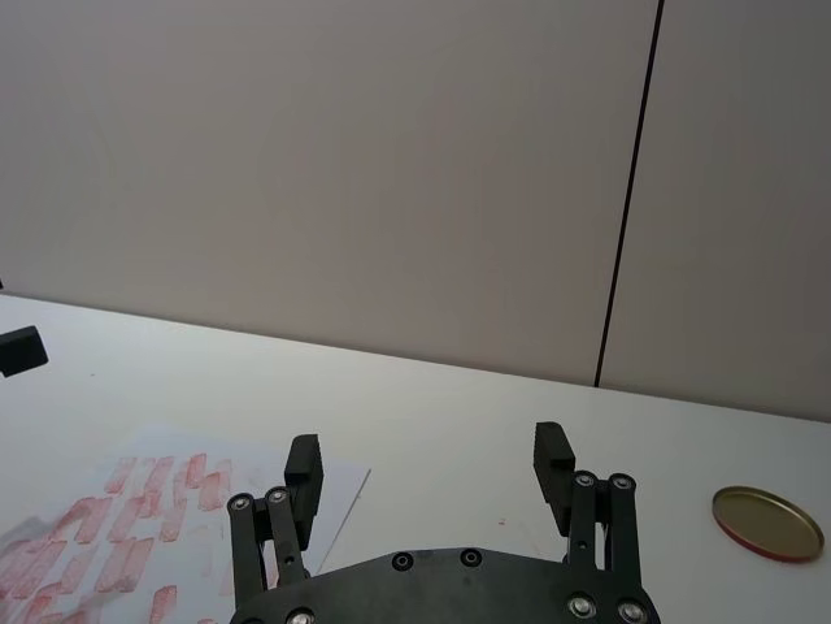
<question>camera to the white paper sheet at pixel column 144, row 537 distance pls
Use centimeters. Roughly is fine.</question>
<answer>34 cm</answer>
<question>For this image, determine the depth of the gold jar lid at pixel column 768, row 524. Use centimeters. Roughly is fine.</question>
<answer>35 cm</answer>
